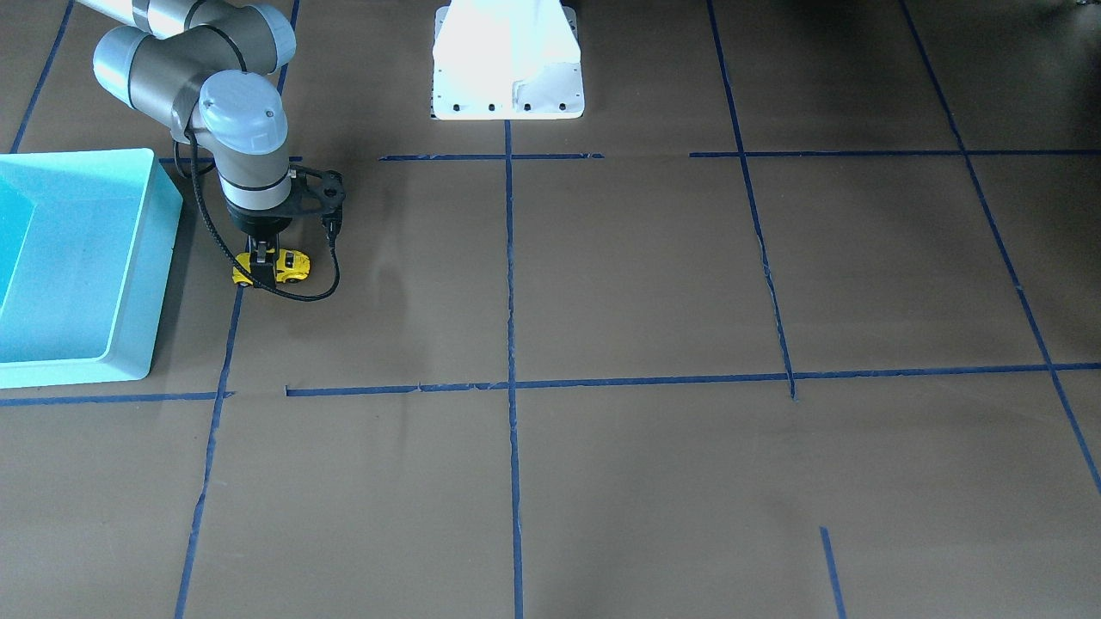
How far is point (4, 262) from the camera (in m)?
0.853
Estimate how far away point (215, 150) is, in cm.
61.7
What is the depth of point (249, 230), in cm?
73.8
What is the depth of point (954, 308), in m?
0.920
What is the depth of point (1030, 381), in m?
0.878
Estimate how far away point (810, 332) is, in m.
0.887
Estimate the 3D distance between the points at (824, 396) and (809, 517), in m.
0.171
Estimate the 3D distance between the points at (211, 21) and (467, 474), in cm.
61.5
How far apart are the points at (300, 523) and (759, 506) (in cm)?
59.2
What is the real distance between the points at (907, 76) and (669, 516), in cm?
94.3
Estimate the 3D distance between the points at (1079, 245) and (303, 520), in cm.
125.5
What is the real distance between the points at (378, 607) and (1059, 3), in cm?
166.3
